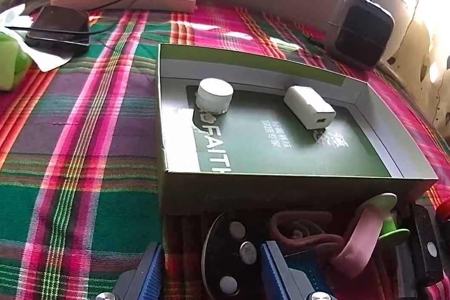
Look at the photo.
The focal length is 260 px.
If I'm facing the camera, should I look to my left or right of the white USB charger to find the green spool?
Left.
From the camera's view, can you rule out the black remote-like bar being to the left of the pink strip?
Yes.
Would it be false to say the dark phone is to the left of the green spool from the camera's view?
No.
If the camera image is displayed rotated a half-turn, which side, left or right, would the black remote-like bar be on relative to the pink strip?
Left.
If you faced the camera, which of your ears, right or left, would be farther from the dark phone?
Left.
